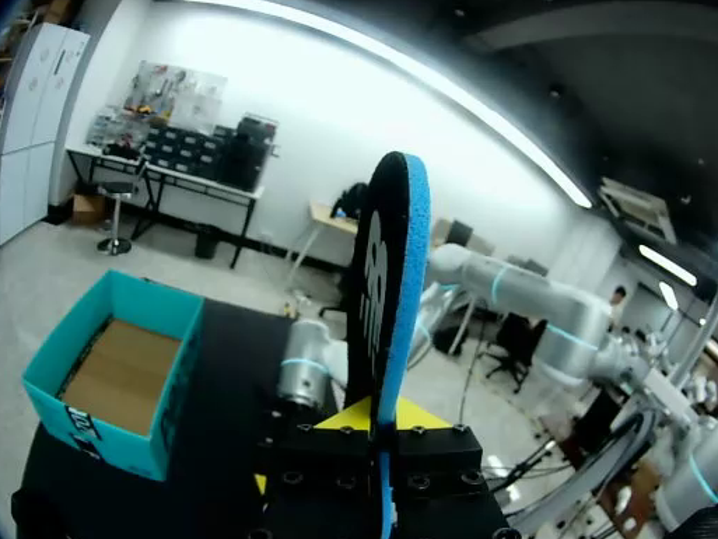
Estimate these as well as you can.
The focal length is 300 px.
How far does the camera sit from the surface at [275, 83]?
A) 1.56 m
B) 0.97 m
C) 2.51 m
Answer: C
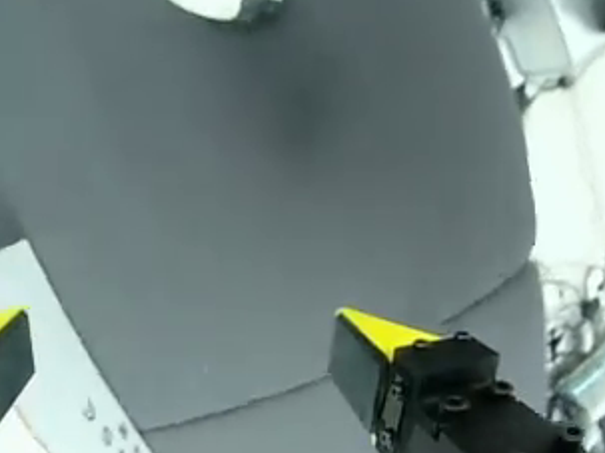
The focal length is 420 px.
How far does the camera sit from the surface at [132, 358]?
A) 0.30 m
B) 0.17 m
Answer: A
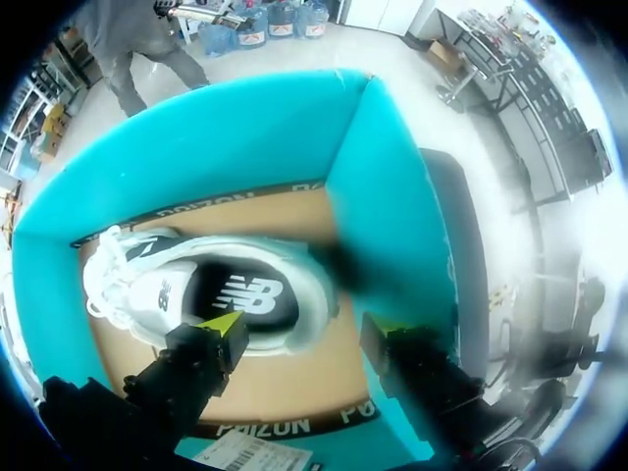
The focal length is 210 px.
How far does the camera sit from the surface at [309, 156]?
A) 0.15 m
B) 0.32 m
Answer: A
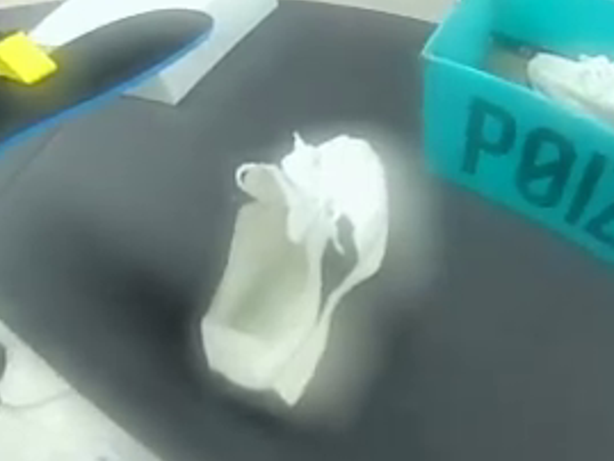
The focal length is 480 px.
How far does the camera sit from the surface at [21, 3]?
A) 15.09 m
B) 32.13 m
C) 3.33 m
D) 7.08 m
Answer: C
